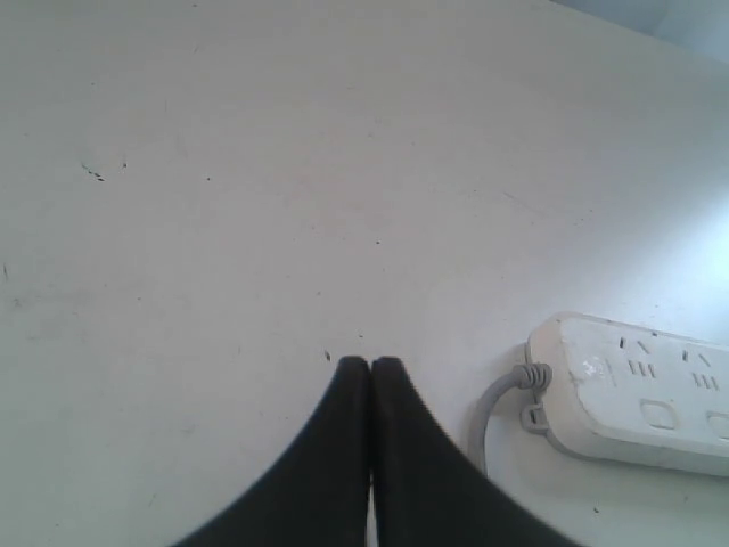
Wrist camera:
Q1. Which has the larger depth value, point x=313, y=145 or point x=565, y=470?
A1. Point x=313, y=145.

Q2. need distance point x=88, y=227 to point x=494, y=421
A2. 0.196 m.

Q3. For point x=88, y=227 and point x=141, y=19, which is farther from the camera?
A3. Point x=141, y=19.

